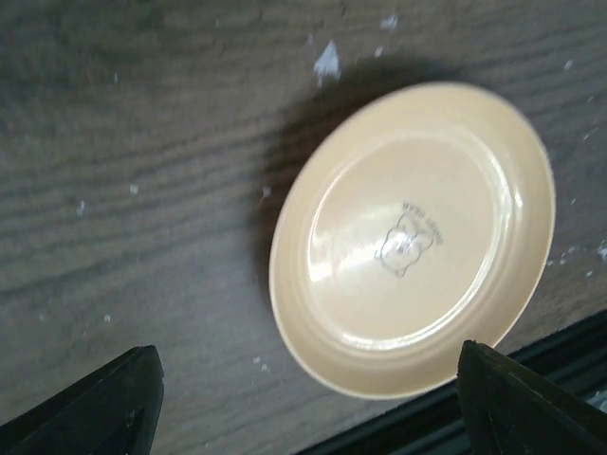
To reach the ribbed cream plate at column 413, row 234, the hand has to go right.
The axial distance from the jaws to the ribbed cream plate is 15 centimetres.
